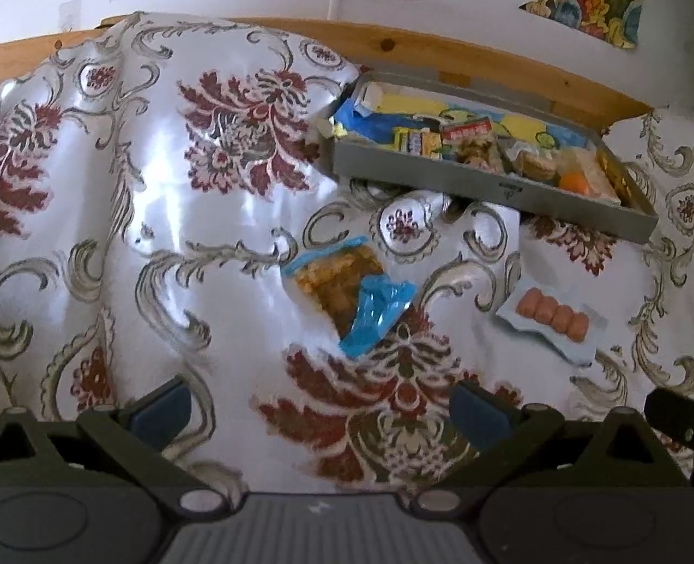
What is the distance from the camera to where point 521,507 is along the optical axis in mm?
54

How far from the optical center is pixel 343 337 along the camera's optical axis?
10.84 inches

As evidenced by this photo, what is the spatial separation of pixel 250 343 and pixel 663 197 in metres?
0.51

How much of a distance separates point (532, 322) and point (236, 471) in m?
0.25

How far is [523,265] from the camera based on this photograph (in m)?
0.35

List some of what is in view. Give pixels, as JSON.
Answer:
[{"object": "floral bedspread", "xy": [110, 211]}]

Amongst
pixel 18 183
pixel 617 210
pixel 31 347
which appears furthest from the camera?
pixel 617 210

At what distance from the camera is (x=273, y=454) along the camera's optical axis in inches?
6.95

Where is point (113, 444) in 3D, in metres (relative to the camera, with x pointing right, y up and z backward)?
(-0.049, -0.034, -0.070)

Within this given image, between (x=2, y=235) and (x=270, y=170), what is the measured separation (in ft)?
0.79

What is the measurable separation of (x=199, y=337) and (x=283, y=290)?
8.1cm

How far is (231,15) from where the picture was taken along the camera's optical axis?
56.7cm

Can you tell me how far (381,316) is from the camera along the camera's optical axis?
280 millimetres

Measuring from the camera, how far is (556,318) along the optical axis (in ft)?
0.98

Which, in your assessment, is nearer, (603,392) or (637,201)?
(603,392)

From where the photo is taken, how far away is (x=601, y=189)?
0.37 m

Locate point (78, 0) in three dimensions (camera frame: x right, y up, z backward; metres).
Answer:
(-0.538, 0.585, -0.537)

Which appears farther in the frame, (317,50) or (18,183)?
(317,50)
